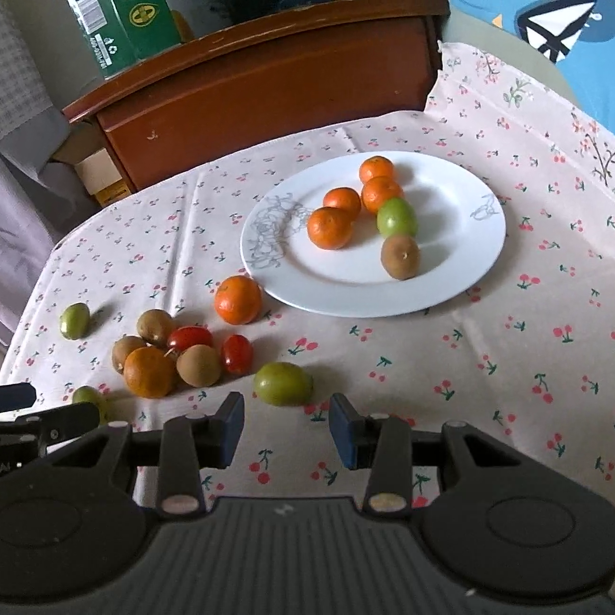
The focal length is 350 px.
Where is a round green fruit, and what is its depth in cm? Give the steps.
Position in the image: (283, 382)
Edges: (253, 384), (313, 384)
Span in the image = 313 − 253 = 60 px
Actual span ≈ 3.2 cm
Distance = focal length × actual span ÷ span in the image = 350 × 3.2 ÷ 60 = 18.7 cm
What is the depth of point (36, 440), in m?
0.124
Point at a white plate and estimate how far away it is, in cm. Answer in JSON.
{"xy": [454, 227], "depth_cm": 22.9}
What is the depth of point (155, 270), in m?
0.307
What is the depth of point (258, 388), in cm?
18.2
